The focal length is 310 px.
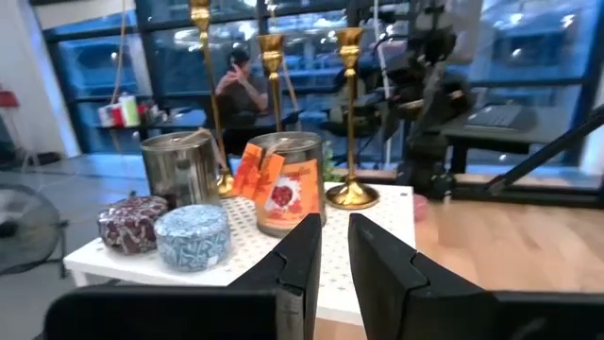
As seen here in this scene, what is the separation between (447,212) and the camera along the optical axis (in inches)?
26.06

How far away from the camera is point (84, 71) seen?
384.7 centimetres

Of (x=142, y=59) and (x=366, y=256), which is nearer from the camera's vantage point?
(x=366, y=256)

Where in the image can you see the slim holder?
(351,124)

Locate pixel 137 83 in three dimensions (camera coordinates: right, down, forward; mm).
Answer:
(-2047, -1095, 3709)

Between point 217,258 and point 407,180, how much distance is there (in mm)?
584

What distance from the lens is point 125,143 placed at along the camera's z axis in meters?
3.965

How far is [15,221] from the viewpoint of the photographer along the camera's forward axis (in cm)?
190.6

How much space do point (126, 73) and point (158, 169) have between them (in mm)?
4133

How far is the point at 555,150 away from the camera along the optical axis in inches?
23.93

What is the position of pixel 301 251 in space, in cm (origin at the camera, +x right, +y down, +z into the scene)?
(-0.1, 1.9, 7.4)

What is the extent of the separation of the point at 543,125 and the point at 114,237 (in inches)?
51.50

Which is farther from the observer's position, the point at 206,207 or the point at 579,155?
the point at 579,155

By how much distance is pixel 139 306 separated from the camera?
0.035 m

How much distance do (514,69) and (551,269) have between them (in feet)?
11.039

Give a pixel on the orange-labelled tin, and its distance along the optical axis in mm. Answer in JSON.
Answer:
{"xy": [288, 193], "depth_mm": 290}

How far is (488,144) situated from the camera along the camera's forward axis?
3.406ft

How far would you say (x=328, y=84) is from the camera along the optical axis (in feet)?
11.246

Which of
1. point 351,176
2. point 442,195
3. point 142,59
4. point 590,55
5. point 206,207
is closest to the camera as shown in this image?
point 206,207
